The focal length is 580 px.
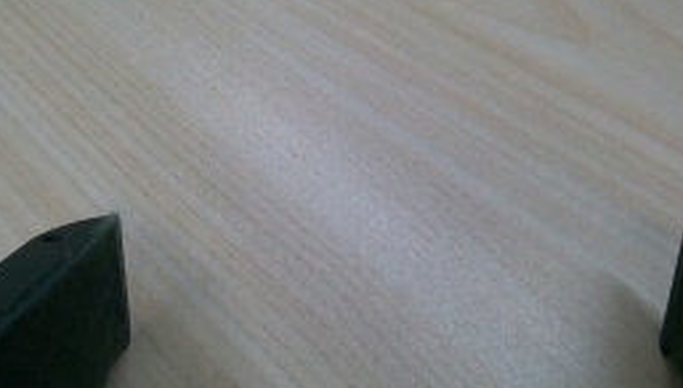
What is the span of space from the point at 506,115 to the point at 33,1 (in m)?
0.111

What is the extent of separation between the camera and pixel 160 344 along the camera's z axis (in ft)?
0.318

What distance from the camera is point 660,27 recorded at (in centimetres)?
13.1

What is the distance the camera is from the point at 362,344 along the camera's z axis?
0.097m

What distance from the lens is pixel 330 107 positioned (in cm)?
12.0

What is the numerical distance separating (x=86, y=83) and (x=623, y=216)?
0.112 meters

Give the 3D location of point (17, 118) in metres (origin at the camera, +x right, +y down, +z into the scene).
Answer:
(-0.067, -0.016, 0.118)

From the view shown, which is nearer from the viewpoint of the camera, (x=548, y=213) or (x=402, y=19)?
(x=548, y=213)

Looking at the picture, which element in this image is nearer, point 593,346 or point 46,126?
point 593,346

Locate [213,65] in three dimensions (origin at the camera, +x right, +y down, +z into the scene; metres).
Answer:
(-0.028, -0.028, 0.125)

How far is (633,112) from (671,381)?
5.4cm

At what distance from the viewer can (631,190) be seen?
112 mm

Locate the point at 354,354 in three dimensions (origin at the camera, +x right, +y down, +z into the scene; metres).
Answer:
(0.002, 0.027, 0.096)

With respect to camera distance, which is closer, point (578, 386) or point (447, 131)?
point (578, 386)

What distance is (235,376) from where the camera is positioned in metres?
0.094

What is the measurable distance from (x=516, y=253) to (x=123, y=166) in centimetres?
7.7

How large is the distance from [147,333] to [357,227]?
0.041 metres

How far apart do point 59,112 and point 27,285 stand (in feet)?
0.226

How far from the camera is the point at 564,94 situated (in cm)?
12.2

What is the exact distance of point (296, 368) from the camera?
95 millimetres

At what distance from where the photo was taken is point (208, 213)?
10.8cm
